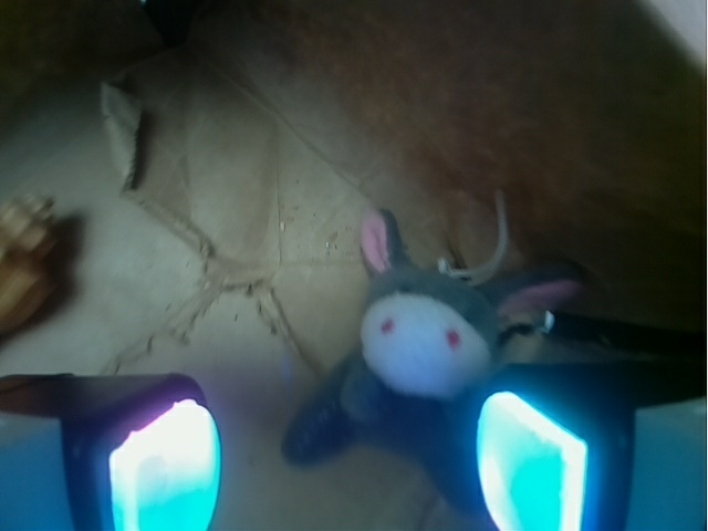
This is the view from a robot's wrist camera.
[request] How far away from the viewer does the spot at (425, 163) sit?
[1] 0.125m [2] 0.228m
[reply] [1]
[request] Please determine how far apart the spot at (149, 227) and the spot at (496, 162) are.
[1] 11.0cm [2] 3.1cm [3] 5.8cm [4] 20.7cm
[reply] [1]
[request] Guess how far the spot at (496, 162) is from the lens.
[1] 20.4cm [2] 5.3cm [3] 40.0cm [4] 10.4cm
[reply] [4]
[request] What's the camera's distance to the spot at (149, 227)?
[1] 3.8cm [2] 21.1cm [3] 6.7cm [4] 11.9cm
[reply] [4]
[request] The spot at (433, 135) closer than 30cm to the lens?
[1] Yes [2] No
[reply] [1]
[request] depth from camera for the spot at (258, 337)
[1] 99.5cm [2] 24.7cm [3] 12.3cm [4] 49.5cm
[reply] [3]
